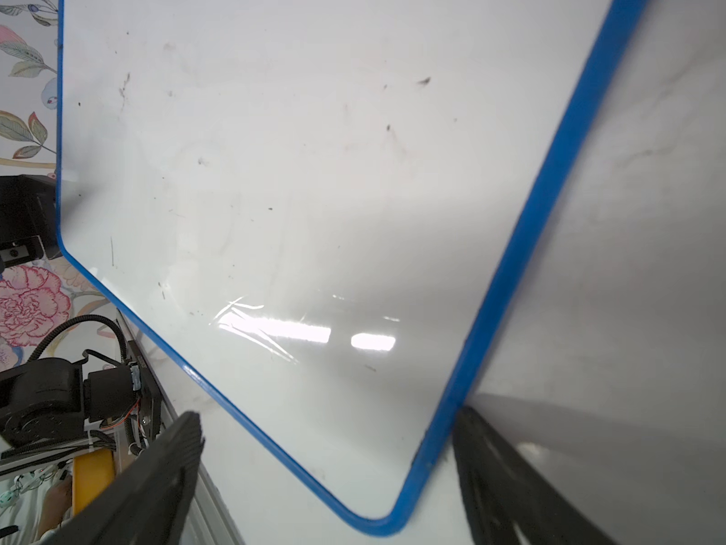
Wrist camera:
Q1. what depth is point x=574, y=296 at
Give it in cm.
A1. about 8.1 cm

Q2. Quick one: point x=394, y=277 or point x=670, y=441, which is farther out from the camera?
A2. point x=394, y=277

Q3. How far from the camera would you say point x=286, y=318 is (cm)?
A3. about 13.6 cm

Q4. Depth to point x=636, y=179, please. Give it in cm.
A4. about 7.1 cm

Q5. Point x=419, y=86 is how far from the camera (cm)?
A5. about 9.1 cm

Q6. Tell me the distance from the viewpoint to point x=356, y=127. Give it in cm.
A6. about 10.2 cm

